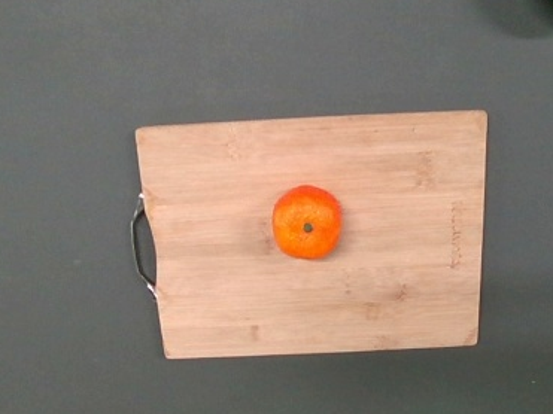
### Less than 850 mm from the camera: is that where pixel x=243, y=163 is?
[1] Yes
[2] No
1

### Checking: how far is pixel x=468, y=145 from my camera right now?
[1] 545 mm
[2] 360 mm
1

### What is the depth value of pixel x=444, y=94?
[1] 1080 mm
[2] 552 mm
2

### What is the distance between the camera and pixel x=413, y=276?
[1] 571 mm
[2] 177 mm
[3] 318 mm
1

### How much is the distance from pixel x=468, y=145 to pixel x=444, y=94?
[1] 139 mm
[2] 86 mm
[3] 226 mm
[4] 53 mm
4

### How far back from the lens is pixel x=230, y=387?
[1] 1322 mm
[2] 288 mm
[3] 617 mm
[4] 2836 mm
3

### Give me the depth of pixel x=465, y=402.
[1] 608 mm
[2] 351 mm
1

